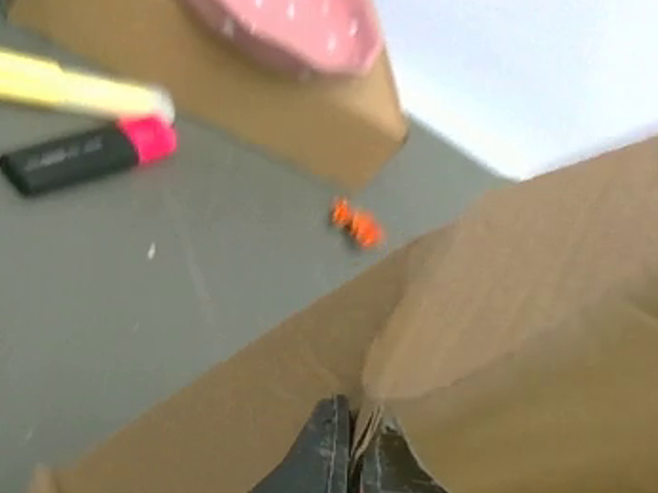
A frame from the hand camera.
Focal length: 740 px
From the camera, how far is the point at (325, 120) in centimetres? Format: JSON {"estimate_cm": 51.1}
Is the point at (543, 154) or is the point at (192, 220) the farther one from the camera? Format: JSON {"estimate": "point at (543, 154)"}
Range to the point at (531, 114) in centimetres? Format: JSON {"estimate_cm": 78.0}
